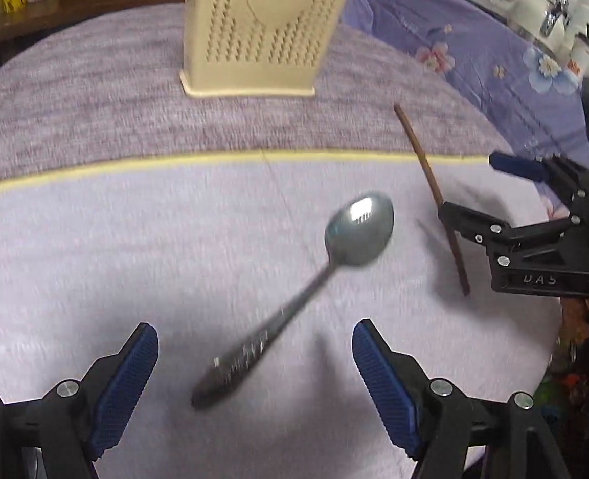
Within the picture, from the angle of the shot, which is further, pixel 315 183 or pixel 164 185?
pixel 315 183

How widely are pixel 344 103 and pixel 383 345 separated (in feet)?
0.931

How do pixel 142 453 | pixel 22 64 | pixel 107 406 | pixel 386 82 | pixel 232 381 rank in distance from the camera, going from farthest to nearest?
1. pixel 386 82
2. pixel 22 64
3. pixel 232 381
4. pixel 142 453
5. pixel 107 406

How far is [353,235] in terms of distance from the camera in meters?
0.182

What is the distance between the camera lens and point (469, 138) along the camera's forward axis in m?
0.358

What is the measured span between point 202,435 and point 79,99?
28.3 centimetres

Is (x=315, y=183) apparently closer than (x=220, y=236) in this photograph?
No

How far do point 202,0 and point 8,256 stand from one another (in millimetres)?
220

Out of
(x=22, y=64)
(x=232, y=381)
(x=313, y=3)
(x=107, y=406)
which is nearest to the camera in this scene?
(x=107, y=406)

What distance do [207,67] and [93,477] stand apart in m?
0.277

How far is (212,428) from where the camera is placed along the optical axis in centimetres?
11.0

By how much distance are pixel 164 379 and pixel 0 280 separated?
0.355 ft

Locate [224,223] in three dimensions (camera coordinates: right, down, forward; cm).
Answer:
(-4.0, -0.9, 17.5)

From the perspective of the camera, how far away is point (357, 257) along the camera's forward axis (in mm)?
181

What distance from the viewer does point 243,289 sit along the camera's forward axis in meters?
0.154

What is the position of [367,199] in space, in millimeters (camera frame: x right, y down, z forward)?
(47, -25, 196)

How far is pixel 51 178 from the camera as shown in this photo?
0.520 ft

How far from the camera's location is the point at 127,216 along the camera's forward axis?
0.159 m

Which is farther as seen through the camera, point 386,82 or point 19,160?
point 386,82

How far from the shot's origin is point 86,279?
13.1 centimetres

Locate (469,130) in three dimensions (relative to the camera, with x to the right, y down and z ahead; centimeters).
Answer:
(25.1, -15.1, 37.6)

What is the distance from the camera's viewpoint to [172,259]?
0.152 metres

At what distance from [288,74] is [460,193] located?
19.8 cm
